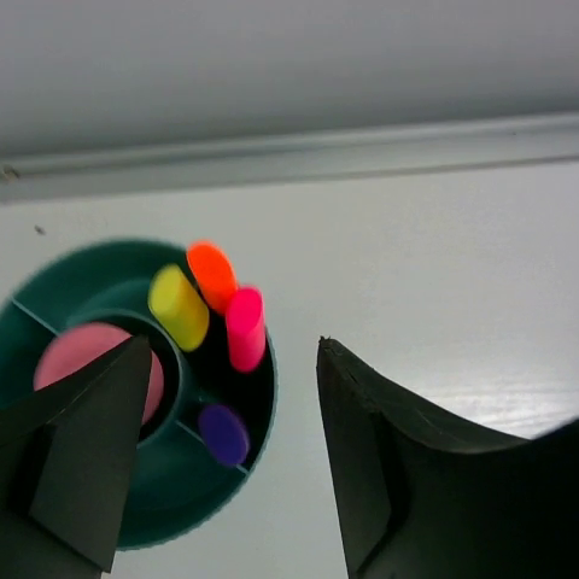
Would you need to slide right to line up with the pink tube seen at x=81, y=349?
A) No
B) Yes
A
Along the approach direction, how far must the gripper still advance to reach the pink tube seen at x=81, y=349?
13 mm
